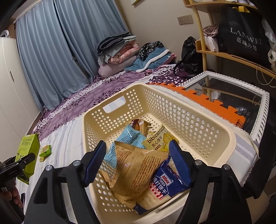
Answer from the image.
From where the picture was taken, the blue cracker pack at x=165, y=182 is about 11.0 centimeters away.
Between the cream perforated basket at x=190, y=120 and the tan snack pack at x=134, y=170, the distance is 12.2 centimeters.
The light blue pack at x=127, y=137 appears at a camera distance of 20.5 centimeters.
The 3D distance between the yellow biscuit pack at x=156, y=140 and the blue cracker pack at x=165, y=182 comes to 9.6 centimeters.
